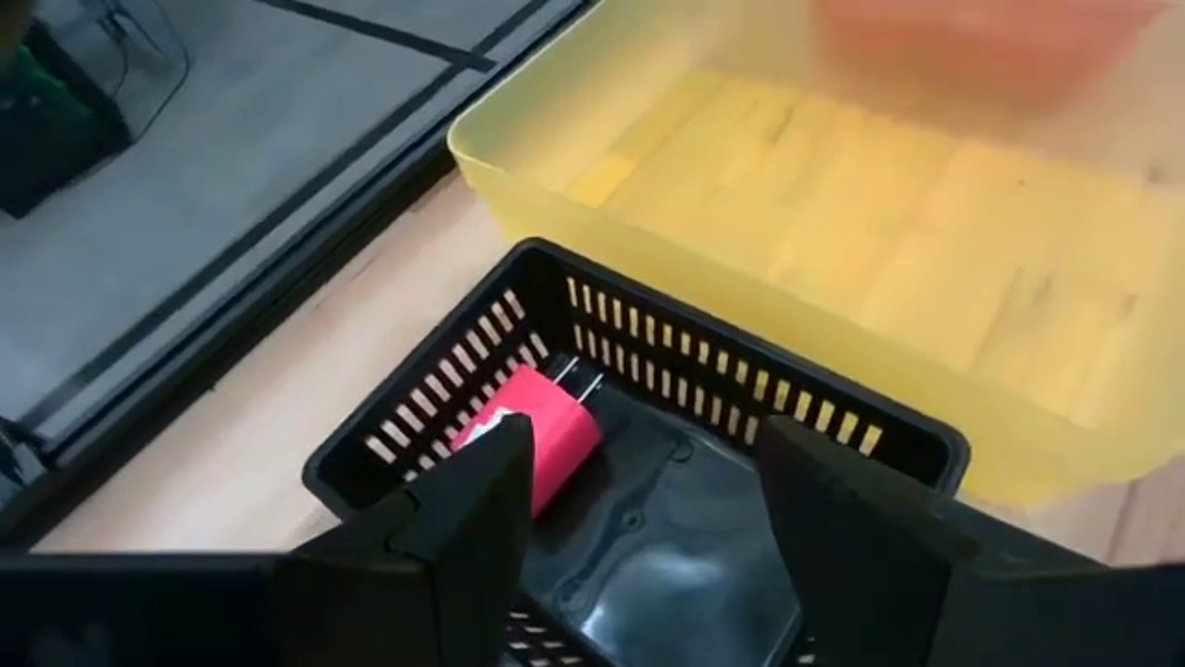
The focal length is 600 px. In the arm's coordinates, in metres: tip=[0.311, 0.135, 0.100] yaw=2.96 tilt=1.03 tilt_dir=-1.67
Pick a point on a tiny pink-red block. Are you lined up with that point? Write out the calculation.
Tiny pink-red block: at (547, 436)
Where the gripper would land if it went straight down: (676, 602)
Error right in the picture ≈ -0.036 m
Error up in the picture ≈ 0.043 m
Picture right, in the arm's axes = (cos(yaw), sin(yaw)) = (cos(2.96), sin(2.96)) = (-0.984, 0.181)
Picture up, in the arm's axes = (-sin(yaw), cos(yaw)) = (-0.181, -0.984)
Move = error right * picture right + error up * picture up = -0.036 * (-0.984, 0.181) + 0.043 * (-0.181, -0.984) = (0.028, -0.049) m
New position = tip + move = (0.311, 0.135) + (0.028, -0.049) = (0.339, 0.086) m
Length of the move = sqrt(0.028^2 + (-0.049)^2) = 0.056 m
Lined up (within 0.02 m)? 0.056 >= 0.02, so no
